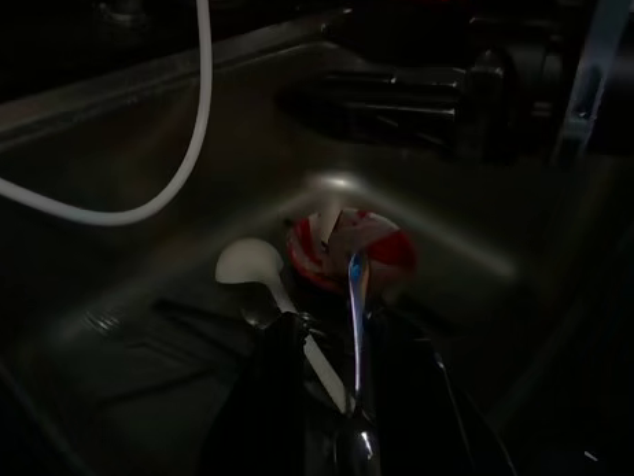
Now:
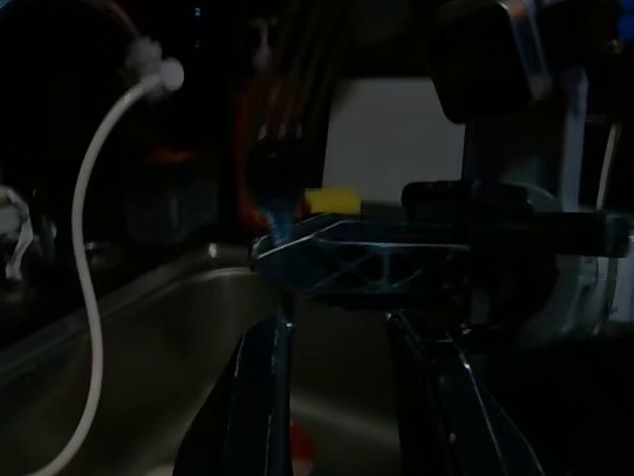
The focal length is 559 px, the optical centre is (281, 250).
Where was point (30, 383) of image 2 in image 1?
[130, 118]
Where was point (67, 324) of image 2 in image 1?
[176, 63]
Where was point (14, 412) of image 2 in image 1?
[111, 145]
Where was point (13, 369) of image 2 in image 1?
[113, 98]
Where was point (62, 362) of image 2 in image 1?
[166, 104]
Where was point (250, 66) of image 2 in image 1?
out of view
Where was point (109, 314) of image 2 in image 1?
[222, 62]
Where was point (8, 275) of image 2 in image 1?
out of view
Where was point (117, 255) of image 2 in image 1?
out of view
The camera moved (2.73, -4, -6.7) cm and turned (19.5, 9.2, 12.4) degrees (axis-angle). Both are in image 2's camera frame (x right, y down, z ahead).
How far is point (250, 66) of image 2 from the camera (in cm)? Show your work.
Same point in image 1: out of view, so can't triangulate
Depth by eye ≈ 73.7 cm
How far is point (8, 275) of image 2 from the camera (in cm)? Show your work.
Same point in image 1: out of view, so can't triangulate
Depth by eye ≈ 49.5 cm
